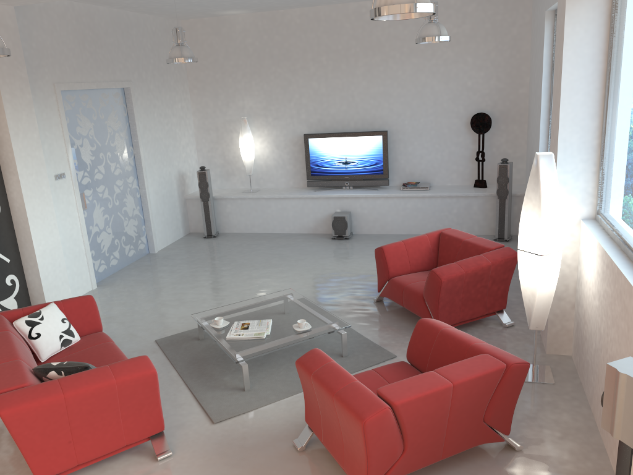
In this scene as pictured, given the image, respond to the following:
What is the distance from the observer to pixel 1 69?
212 inches

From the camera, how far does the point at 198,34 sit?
9121 millimetres

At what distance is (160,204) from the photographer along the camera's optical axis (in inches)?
338

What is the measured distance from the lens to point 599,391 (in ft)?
12.1

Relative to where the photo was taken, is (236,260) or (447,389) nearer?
(447,389)

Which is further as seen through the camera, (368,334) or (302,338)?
(368,334)

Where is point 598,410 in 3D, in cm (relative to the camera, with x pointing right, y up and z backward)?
(191, -117, -373)

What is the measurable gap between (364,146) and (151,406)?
19.5ft

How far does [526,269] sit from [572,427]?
3.74ft

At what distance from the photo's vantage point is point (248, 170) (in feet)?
30.2

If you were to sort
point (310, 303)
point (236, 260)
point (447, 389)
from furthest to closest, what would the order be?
point (236, 260) > point (310, 303) > point (447, 389)

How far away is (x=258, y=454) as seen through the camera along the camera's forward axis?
369 cm

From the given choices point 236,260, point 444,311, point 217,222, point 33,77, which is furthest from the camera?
point 217,222

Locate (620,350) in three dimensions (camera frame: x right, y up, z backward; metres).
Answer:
(1.78, -0.66, -3.21)

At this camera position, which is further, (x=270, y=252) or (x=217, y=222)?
(x=217, y=222)

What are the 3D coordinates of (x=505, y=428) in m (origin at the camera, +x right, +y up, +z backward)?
(1.19, -1.19, -3.43)

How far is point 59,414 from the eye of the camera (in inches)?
131

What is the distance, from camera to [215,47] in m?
9.11

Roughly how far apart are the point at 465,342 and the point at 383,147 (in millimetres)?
5503

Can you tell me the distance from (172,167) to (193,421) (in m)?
5.62

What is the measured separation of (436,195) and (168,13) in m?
4.88

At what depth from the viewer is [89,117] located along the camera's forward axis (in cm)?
709

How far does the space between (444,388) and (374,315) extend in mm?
2715
